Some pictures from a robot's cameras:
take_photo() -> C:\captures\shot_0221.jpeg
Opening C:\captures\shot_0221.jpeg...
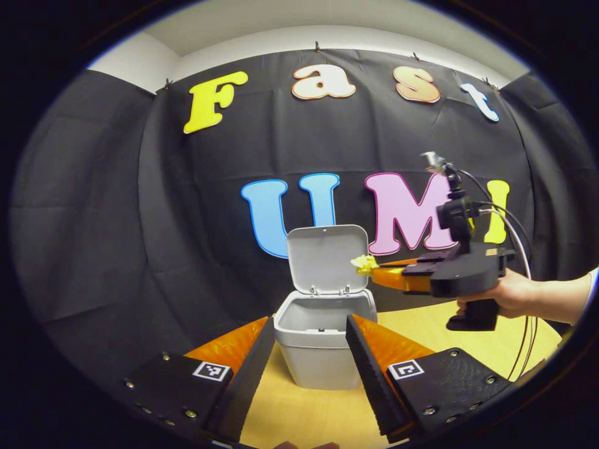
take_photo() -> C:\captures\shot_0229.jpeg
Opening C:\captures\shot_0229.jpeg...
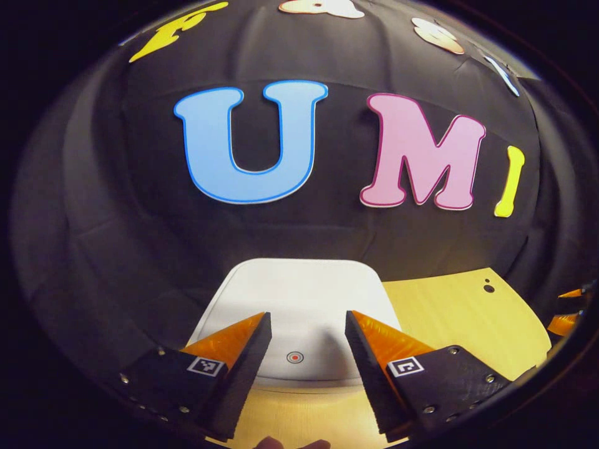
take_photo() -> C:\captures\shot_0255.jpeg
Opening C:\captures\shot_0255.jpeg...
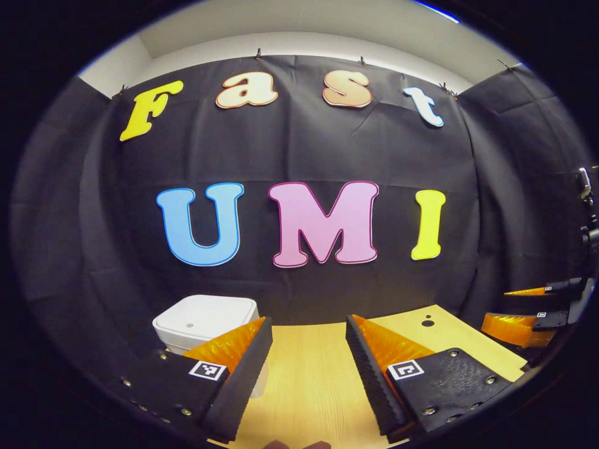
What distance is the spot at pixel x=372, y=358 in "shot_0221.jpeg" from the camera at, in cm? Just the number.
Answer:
7.6
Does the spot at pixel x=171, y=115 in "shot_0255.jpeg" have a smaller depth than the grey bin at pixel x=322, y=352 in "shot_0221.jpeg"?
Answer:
nope
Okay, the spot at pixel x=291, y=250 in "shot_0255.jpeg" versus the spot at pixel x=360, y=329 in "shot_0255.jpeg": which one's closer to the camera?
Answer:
spot at pixel x=360, y=329 in "shot_0255.jpeg"
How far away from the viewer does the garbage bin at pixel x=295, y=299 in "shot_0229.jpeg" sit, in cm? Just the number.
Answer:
22.8
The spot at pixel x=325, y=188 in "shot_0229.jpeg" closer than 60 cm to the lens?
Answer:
yep
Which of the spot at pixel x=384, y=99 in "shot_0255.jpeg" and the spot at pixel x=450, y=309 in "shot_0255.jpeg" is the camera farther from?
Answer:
spot at pixel x=450, y=309 in "shot_0255.jpeg"
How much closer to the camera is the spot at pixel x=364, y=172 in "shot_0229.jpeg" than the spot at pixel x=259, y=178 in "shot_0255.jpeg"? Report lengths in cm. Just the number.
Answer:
21.5
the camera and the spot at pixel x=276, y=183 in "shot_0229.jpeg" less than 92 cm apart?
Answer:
yep
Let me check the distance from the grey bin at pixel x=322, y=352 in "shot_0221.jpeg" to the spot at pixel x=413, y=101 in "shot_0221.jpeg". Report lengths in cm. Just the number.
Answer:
92.1
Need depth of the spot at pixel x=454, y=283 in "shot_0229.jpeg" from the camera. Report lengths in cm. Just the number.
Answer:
55.3
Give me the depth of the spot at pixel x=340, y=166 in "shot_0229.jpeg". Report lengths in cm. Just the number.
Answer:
40.8
